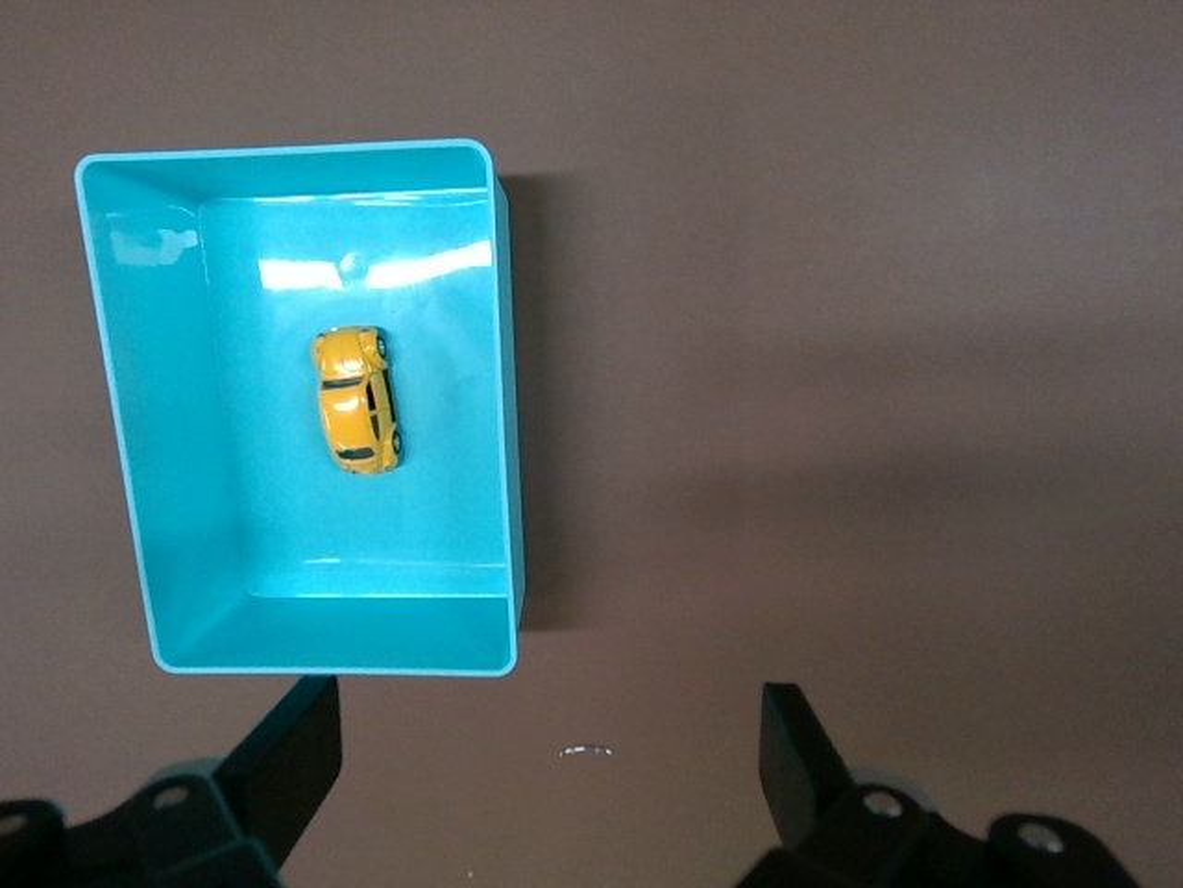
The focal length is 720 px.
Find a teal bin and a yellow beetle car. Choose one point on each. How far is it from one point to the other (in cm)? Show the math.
Teal bin: at (285, 563), depth ≈ 55.4 cm
Yellow beetle car: at (359, 420), depth ≈ 49.3 cm
Gap across the image ≈ 13.3 cm
Depth gap = 55.4 − 49.3 = 6.1 cm
Total distance = √(gap across the image² + depth gap²) = √(13.3² + 6.1²) = 14.6 cm
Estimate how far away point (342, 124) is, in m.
0.483
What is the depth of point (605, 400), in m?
0.516
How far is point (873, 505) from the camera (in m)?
0.523
